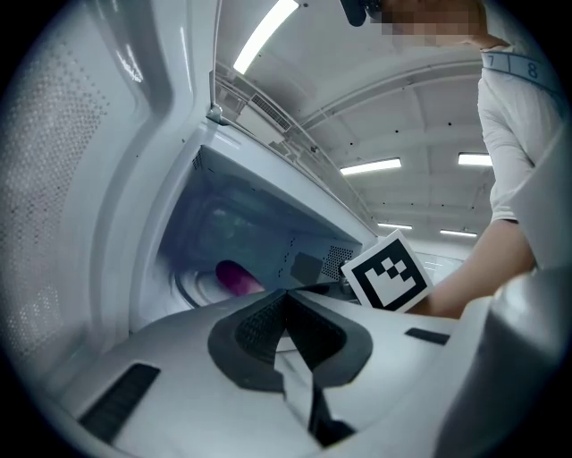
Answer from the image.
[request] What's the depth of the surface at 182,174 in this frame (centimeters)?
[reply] around 10.6 centimeters
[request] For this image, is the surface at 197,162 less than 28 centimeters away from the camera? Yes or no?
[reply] yes
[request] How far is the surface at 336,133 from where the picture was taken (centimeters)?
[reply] around 250.4 centimeters
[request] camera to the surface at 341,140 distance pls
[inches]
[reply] around 104.2 inches
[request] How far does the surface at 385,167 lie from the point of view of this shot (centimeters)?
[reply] around 191.6 centimeters
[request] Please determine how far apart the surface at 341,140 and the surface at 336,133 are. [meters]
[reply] around 0.234 meters
